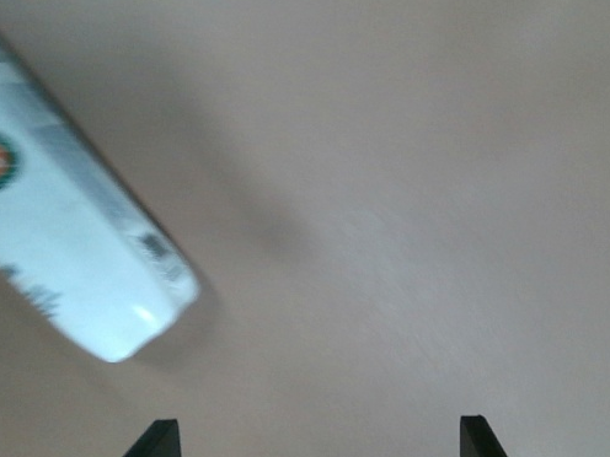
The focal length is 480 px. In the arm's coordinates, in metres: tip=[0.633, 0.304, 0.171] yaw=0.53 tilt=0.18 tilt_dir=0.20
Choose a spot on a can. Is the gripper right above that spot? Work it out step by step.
Can: at (43, 225)
Spot straight below the gripper: (292, 295)
Error right in the image ≈ -0.120 m
Error up in the image ≈ 0.062 m
Image right, in the arm's axes = (cos(yaw), sin(yaw)) = (cos(0.53), sin(0.53)) = (0.863, 0.506)
Image up, in the arm's axes = (-sin(yaw), cos(yaw)) = (-0.506, 0.863)
Move = error right · image right + error up · image up = -0.120 · (0.863, 0.506) + 0.062 · (-0.506, 0.863) = (-0.135, -0.007) m
New position = tip + move = (0.633, 0.304) + (-0.135, -0.007) = (0.498, 0.297) m
Length of the move = √((-0.135)² + (-0.007)²) = 0.135 m
Lined up (within 0.02 m)? 0.135 ≥ 0.02, so no
